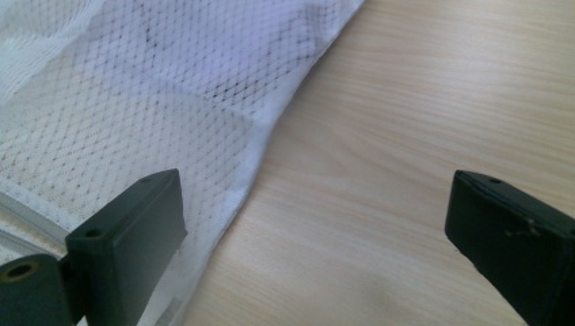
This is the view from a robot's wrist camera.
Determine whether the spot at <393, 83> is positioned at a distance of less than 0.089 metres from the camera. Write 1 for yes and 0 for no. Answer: 0
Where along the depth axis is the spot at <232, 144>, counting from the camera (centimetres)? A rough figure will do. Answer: 17 centimetres
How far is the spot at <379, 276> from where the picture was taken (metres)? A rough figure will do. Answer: 0.14 metres
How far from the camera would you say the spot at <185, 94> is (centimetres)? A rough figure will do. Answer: 19 centimetres
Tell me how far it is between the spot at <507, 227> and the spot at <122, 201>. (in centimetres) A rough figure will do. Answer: 9 centimetres
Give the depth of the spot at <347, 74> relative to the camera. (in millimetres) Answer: 214 millimetres
